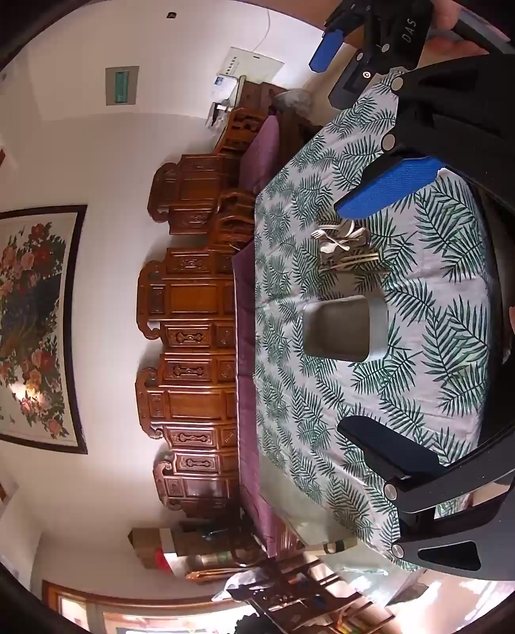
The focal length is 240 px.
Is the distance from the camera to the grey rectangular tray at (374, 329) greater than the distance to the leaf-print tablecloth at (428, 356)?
Yes.
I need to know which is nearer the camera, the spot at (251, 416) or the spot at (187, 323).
The spot at (251, 416).
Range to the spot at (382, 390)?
1.4 feet.
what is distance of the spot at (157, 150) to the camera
4.9 feet.
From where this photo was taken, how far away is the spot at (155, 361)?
4.9 feet.
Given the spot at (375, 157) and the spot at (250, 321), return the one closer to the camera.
The spot at (375, 157).
